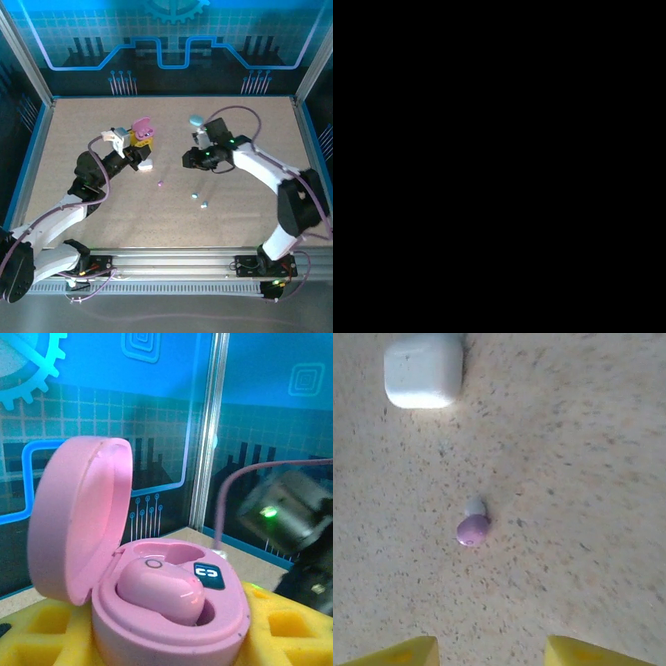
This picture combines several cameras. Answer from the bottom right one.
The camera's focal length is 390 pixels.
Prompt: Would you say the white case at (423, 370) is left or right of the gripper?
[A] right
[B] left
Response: [B] left

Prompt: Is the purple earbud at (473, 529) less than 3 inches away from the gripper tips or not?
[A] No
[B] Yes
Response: [A] No

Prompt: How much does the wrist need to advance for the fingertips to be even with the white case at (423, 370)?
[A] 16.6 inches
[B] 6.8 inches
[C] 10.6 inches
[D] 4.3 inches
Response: [B] 6.8 inches

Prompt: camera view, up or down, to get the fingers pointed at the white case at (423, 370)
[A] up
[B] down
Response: [A] up

